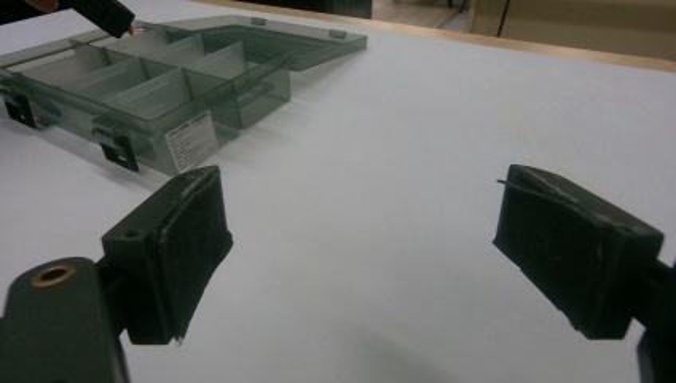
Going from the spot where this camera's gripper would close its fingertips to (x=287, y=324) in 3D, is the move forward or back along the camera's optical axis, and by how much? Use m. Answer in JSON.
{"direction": "forward", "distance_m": 0.031}

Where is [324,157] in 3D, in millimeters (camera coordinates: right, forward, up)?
(-8, 231, 24)

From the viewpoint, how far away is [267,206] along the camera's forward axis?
0.648 ft

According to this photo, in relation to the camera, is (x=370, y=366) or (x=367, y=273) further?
(x=367, y=273)

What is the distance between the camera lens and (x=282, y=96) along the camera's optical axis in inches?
11.14

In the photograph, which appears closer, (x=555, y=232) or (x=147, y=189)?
(x=555, y=232)

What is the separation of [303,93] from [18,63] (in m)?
0.228

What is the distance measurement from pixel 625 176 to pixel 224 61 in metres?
0.289

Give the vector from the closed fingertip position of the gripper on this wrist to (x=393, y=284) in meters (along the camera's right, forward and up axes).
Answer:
(0.016, 0.044, -0.033)

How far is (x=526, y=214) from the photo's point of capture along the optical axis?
9.0 centimetres

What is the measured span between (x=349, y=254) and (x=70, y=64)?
0.879ft

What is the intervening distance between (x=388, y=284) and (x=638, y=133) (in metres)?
0.219

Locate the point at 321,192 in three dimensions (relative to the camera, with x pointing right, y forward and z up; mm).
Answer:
(-9, 206, 0)

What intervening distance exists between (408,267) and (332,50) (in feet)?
0.828

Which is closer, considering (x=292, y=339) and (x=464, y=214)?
(x=292, y=339)

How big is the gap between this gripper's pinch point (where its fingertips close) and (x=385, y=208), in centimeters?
8.3

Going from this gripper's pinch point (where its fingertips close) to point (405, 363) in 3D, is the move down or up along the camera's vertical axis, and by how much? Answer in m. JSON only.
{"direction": "down", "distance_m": 0.056}

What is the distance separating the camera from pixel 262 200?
0.201m

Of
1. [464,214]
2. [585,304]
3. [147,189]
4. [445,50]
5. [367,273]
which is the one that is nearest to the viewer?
[585,304]

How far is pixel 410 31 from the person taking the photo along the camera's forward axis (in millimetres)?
480

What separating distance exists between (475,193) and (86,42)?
354 mm

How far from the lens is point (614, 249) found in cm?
6.7

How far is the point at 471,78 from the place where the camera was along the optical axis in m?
0.315

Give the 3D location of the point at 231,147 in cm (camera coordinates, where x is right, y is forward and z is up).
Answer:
(-7.3, 24.3, 3.2)

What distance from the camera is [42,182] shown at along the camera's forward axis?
0.220m

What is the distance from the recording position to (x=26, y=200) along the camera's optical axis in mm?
207

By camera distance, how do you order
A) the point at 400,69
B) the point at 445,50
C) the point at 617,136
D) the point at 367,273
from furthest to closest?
the point at 445,50 > the point at 400,69 > the point at 617,136 > the point at 367,273
